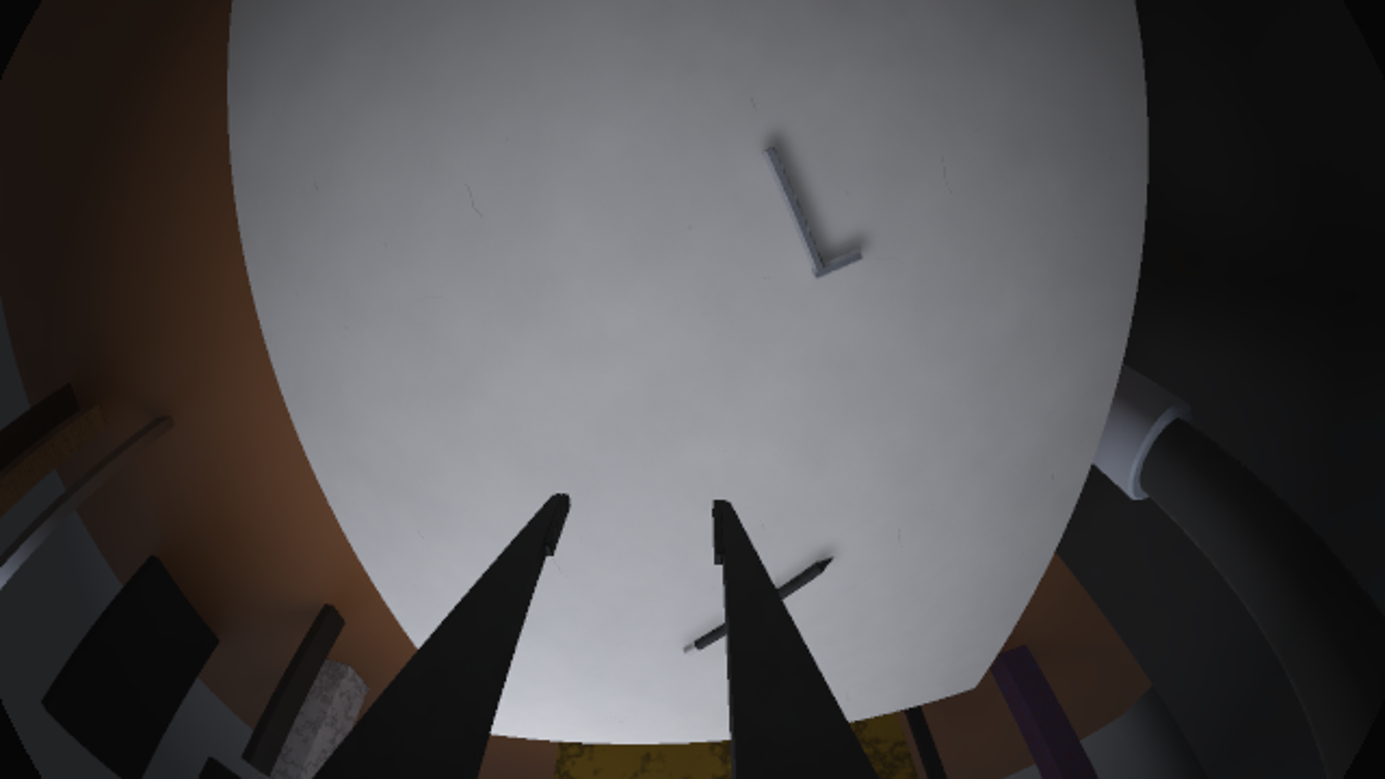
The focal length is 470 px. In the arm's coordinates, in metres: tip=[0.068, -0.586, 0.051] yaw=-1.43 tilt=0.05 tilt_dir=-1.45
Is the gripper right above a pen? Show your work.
Pen: at (784, 589)
Spot straight below the gripper: (653, 369)
Error right in the picture: about 0.077 m
Error up in the picture: about -0.144 m
Picture right, in the arm's axes = (cos(yaw), sin(yaw)) = (cos(-1.43), sin(-1.43)) = (0.140, -0.990)
Picture up, in the arm's axes = (-sin(yaw), cos(yaw)) = (0.990, 0.140)
Move = error right * picture right + error up * picture up = 0.077 * (0.140, -0.990) + (-0.144) * (0.990, 0.140) = (-0.132, -0.096) m
Target = tip + move = (0.068, -0.586) + (-0.132, -0.096) = (-0.064, -0.682) m
Distance to move = sqrt((-0.132)^2 + (-0.096)^2) = 0.163 m
Lined up (within 0.02 m)? 0.163 >= 0.02, so no
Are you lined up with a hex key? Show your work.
Hex key: at (803, 226)
Spot straight below the gripper: (653, 369)
Error right in the picture: about 0.062 m
Error up in the picture: about 0.067 m
Picture right, in the arm's axes = (cos(yaw), sin(yaw)) = (cos(-1.43), sin(-1.43)) = (0.140, -0.990)
Picture up, in the arm's axes = (-sin(yaw), cos(yaw)) = (0.990, 0.140)
Move = error right * picture right + error up * picture up = 0.062 * (0.140, -0.990) + 0.067 * (0.990, 0.140) = (0.075, -0.052) m
Target = tip + move = (0.068, -0.586) + (0.075, -0.052) = (0.143, -0.638) m
Distance to move = sqrt(0.075^2 + (-0.052)^2) = 0.091 m
Lined up (within 0.02 m)? 0.091 >= 0.02, so no
